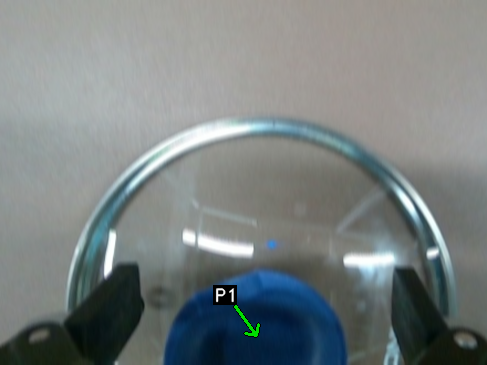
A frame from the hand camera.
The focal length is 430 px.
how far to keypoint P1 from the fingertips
Approx. 2 cm.
